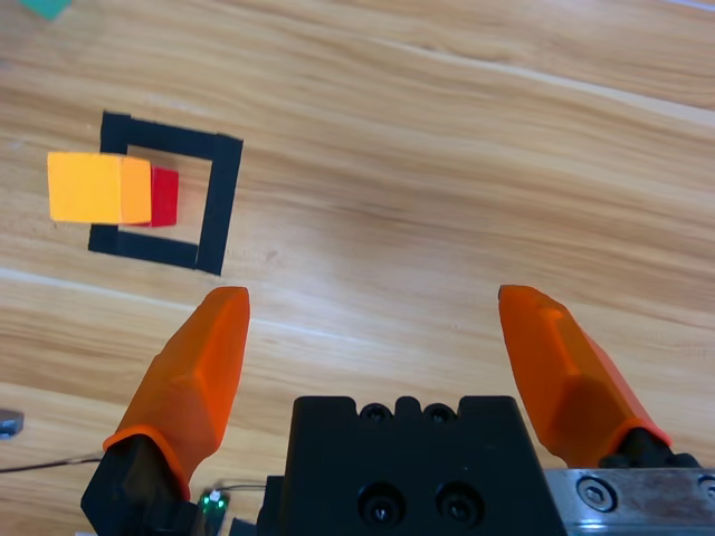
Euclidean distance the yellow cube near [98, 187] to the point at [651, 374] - 415 millimeters
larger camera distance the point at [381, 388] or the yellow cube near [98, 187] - the point at [381, 388]
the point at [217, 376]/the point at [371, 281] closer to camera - the point at [217, 376]
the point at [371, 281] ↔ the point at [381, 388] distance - 86 millimeters
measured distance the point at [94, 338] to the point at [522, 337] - 331 millimeters
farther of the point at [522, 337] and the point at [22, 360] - the point at [22, 360]
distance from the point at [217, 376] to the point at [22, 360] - 326 millimeters
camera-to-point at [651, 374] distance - 347 millimeters
